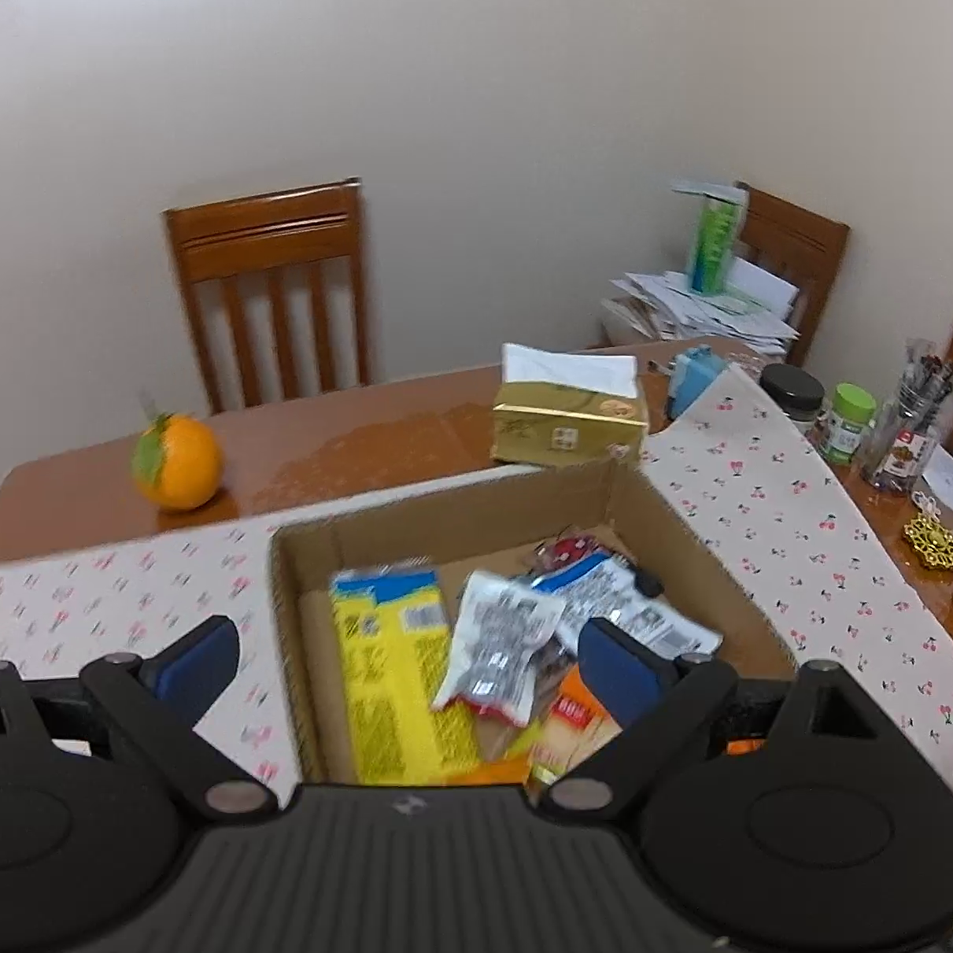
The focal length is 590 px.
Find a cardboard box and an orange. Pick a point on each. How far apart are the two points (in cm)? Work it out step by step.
Cardboard box: pixel (544, 423), depth ≈ 47.9 cm
Orange: pixel (177, 463), depth ≈ 44.4 cm
Difference across the image ≈ 30.0 cm
Depth difference = 47.9 − 44.4 = 3.5 cm
Distance = √(difference across the image² + depth difference²) = √(30.0² + 3.5²) = 30.2 cm
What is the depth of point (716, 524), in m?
0.438
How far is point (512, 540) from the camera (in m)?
0.414
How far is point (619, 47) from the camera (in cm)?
97.9
